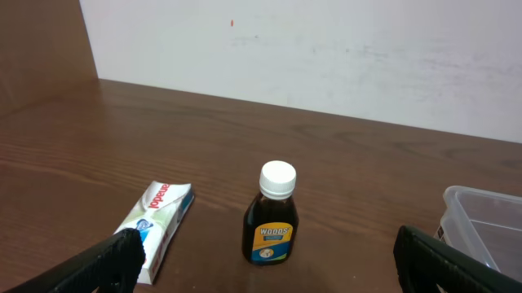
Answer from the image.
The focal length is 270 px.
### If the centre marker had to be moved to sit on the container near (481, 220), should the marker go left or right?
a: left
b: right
b

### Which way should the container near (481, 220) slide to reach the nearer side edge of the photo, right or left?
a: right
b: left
a

